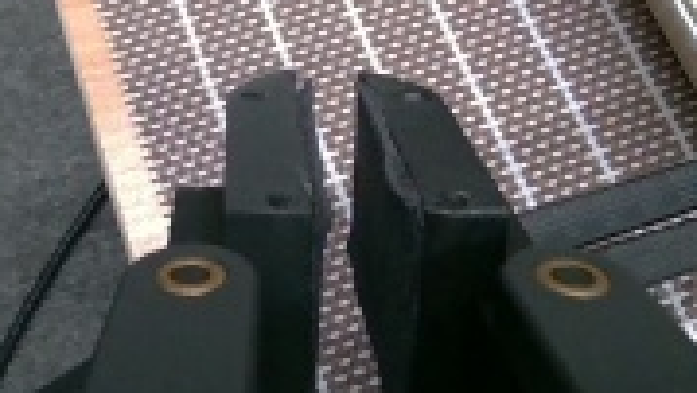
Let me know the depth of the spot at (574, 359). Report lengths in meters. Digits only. 0.064
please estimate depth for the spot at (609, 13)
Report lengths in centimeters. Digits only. 13.7
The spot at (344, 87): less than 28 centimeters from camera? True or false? True.
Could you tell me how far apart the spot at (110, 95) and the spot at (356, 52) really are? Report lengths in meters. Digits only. 0.039
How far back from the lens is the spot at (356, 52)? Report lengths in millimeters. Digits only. 133
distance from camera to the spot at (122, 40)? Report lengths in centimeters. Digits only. 13.1
